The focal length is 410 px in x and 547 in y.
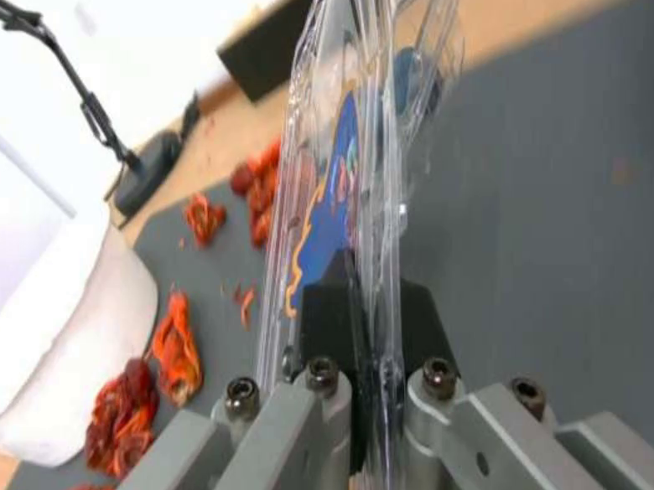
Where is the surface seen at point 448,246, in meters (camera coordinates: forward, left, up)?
(0.273, -0.081, -0.001)

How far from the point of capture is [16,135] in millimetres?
1100

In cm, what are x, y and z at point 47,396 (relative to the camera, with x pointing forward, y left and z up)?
(37.6, 26.3, -10.7)

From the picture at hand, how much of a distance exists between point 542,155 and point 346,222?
7.46 inches

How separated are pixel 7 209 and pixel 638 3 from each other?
1.286 m

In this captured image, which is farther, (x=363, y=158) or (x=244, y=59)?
(x=244, y=59)

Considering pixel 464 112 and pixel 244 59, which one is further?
pixel 244 59

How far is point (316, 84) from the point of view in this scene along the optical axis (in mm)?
171

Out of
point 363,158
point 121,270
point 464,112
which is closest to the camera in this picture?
point 363,158

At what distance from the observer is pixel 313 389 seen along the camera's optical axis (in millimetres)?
90

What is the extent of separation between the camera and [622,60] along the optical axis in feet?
0.873

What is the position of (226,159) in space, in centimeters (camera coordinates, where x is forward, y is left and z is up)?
(56.6, 13.9, 8.9)

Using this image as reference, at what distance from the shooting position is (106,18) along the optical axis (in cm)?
79.5

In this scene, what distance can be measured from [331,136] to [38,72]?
1077mm

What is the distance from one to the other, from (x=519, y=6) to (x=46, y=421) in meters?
0.523

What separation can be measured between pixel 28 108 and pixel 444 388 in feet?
4.214

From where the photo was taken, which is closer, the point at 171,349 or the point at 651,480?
the point at 651,480

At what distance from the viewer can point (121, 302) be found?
41.3 cm

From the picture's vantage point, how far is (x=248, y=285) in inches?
15.00

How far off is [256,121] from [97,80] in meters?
0.557

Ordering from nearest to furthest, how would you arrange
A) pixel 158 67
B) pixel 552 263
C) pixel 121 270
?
pixel 552 263 → pixel 121 270 → pixel 158 67

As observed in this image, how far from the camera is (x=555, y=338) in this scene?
206mm

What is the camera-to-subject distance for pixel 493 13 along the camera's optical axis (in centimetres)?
37.8
